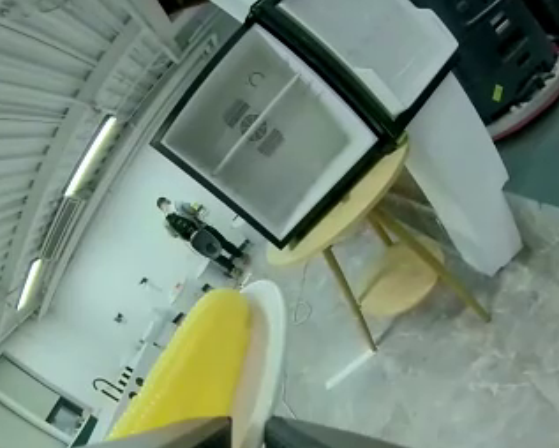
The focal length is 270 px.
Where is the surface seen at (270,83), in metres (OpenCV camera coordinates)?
(-0.022, -0.450, 0.850)

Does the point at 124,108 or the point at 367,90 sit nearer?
the point at 367,90

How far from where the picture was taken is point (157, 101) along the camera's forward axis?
3.744 meters

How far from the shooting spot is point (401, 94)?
2.027 feet

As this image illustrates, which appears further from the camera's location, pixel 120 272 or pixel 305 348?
pixel 120 272

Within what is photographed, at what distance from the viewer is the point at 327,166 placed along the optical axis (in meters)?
0.898

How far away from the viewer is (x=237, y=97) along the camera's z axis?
0.853 meters

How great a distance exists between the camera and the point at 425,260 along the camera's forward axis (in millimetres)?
830

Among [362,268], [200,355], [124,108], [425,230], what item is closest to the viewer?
[200,355]

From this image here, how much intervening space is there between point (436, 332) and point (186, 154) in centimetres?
112.6

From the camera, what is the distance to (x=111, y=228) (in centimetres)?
395.0

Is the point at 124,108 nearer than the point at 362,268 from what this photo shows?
No

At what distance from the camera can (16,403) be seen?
100.21 inches

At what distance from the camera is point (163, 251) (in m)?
4.149

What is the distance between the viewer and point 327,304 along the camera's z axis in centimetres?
170.9

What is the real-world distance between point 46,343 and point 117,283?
2.047m

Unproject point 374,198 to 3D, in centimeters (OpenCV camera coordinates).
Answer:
(21.7, -6.3, 61.6)

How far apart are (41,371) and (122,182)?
152.73 inches

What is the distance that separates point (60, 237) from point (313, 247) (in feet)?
15.203

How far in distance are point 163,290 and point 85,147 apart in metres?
2.589

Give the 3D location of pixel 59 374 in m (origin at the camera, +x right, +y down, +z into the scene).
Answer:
(-4.172, 2.608, 3.462)

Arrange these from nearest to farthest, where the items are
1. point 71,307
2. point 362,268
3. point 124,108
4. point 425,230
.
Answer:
point 425,230, point 362,268, point 124,108, point 71,307

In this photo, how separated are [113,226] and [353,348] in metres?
4.160
